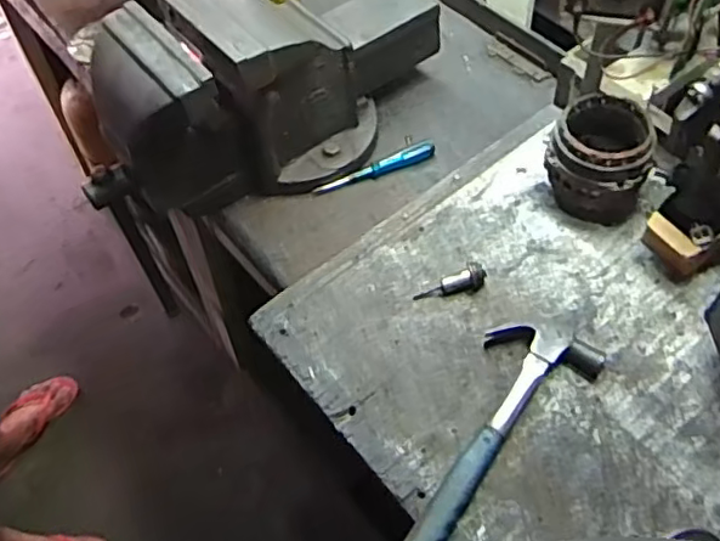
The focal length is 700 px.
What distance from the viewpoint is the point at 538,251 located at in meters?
0.933

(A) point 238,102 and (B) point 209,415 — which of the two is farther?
(B) point 209,415

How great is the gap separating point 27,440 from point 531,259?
1.357 metres

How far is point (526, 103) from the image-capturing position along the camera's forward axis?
1178 mm

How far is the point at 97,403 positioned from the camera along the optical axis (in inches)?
71.39

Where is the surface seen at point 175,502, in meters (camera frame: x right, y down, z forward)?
(-0.419, 0.526, 1.637)

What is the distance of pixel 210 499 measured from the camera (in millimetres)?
1636

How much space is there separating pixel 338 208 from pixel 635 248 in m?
0.422

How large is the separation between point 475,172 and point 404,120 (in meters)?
0.171

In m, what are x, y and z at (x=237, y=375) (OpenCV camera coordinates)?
(-0.308, 0.261, 1.786)

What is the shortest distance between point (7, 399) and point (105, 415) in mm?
267

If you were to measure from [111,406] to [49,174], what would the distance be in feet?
3.023

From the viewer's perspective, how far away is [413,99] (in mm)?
1161

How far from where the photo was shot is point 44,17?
1.421 meters

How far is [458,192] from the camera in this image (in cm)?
100.0

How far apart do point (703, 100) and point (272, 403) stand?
1.240 m

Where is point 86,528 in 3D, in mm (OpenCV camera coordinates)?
(-608, 572, 1614)

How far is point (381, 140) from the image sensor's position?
110.2 cm

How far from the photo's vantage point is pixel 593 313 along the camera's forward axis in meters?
0.869

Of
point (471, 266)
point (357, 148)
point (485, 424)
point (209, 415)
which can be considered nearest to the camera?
point (485, 424)

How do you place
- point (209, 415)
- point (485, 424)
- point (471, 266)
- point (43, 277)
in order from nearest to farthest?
point (485, 424) < point (471, 266) < point (209, 415) < point (43, 277)

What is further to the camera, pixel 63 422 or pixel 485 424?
pixel 63 422

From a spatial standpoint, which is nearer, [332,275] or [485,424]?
[485,424]
